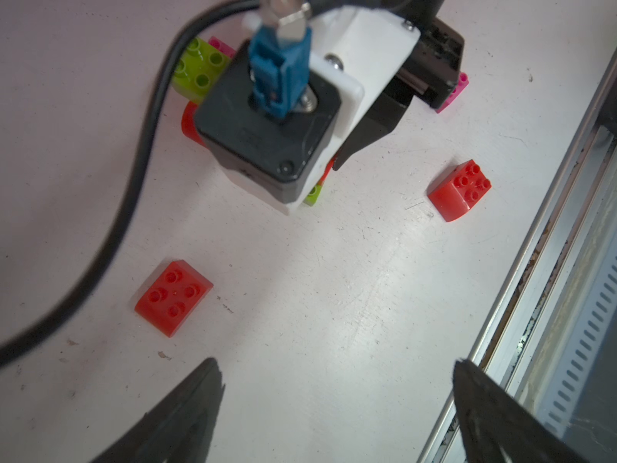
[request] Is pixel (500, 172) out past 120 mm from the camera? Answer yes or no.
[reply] Yes.
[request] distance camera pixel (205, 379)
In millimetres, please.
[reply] ~89 mm.
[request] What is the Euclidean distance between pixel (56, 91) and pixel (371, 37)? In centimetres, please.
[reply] ~24.9 cm.
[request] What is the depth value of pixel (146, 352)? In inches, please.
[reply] ~8.3 in.
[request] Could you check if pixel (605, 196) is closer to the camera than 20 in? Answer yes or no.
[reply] Yes.
